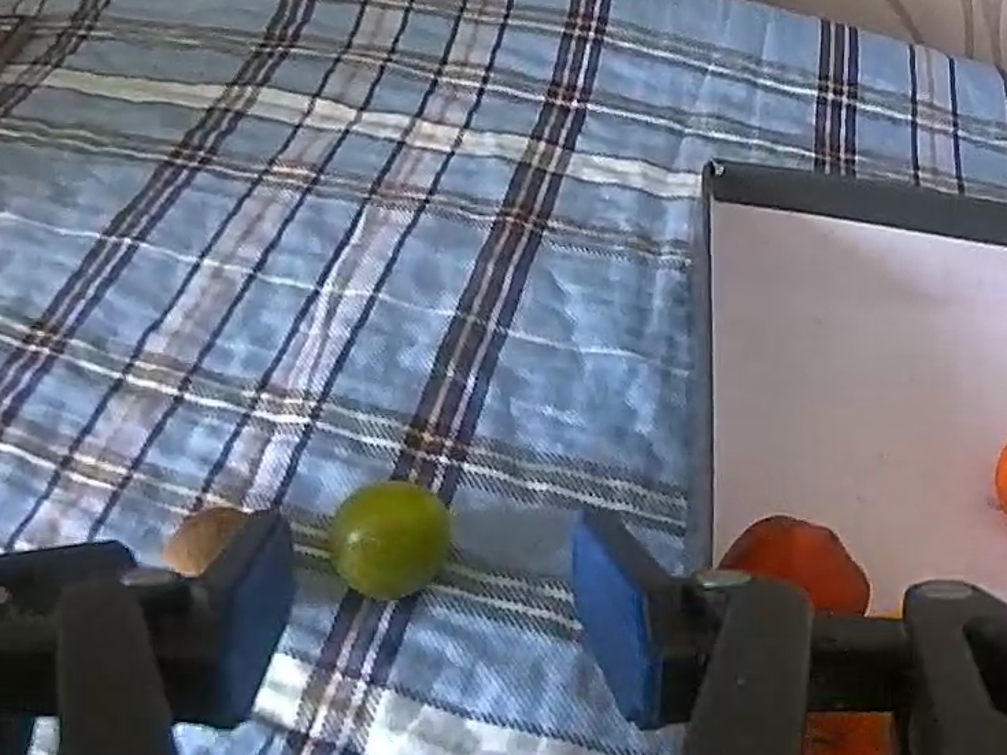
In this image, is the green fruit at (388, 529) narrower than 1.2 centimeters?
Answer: Nope
